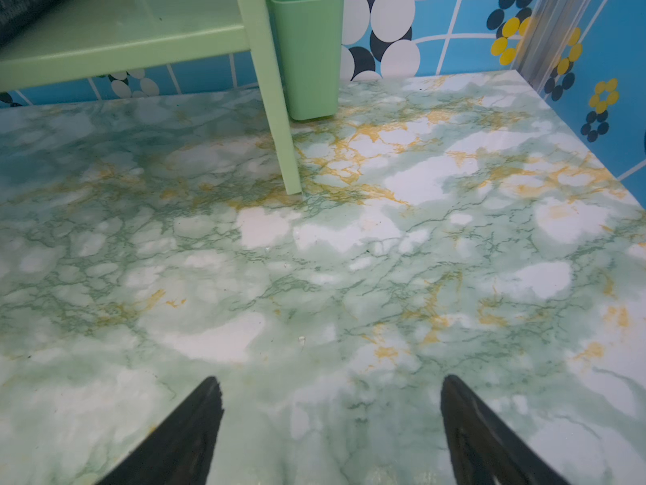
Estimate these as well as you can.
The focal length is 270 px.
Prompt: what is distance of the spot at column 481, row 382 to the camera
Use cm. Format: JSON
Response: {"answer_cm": 15.4}

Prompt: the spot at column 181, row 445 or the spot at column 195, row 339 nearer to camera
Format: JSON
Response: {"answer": "spot at column 181, row 445"}

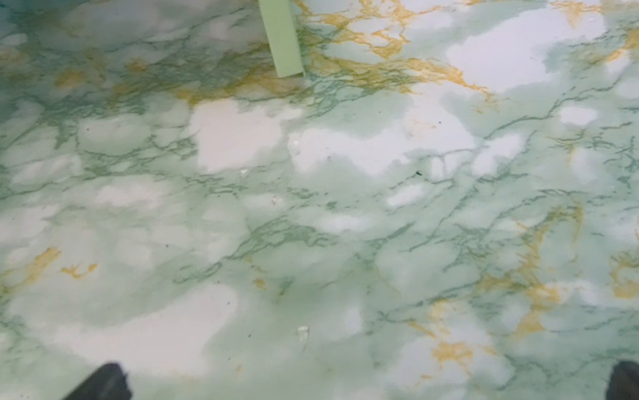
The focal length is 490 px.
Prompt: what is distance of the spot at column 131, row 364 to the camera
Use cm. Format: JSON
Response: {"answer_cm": 18.4}

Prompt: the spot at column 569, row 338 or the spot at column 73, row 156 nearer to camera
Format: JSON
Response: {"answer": "spot at column 569, row 338"}

